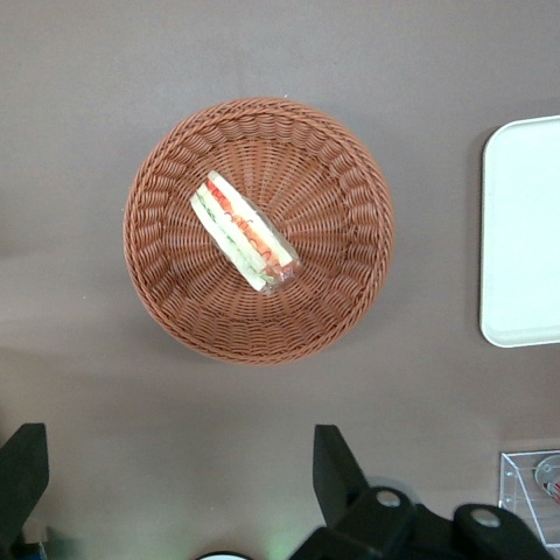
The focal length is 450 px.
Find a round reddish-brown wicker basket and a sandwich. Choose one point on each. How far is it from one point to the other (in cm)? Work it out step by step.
Round reddish-brown wicker basket: at (151, 235), depth: about 52.2 cm
Sandwich: at (240, 232), depth: about 45.1 cm
Gap across the image: about 10.0 cm
Depth gap = 52.2 - 45.1 = 7.1 cm
Distance = sqrt(gap across the image^2 + depth gap^2) = sqrt(10.0^2 + 7.1^2) = 12.3 cm
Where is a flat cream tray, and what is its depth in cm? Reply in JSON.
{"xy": [537, 228], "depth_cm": 52.3}
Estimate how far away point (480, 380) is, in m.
0.58
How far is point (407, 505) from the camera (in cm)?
10.2
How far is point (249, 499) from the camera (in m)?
0.65
